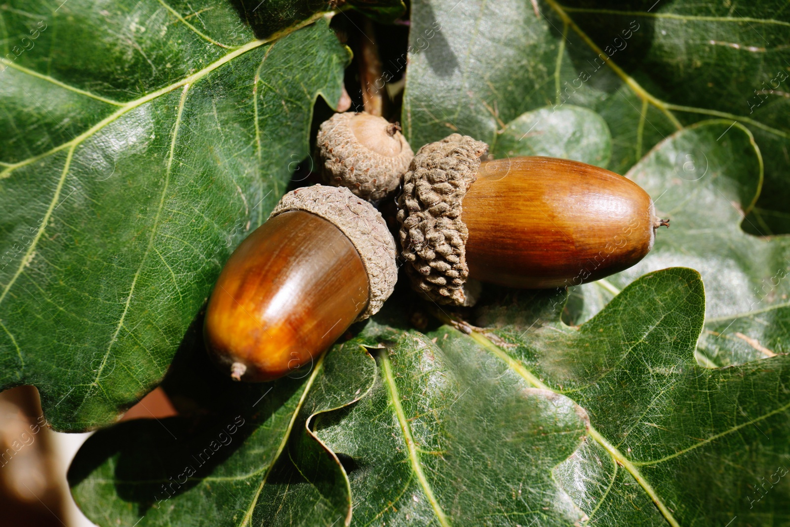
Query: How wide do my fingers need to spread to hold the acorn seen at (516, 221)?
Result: Approx. 15 millimetres
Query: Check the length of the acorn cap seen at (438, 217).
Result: Approx. 19 millimetres
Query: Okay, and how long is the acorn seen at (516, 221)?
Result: Approx. 31 millimetres
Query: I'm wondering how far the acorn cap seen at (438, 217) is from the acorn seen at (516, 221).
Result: Approx. 9 millimetres
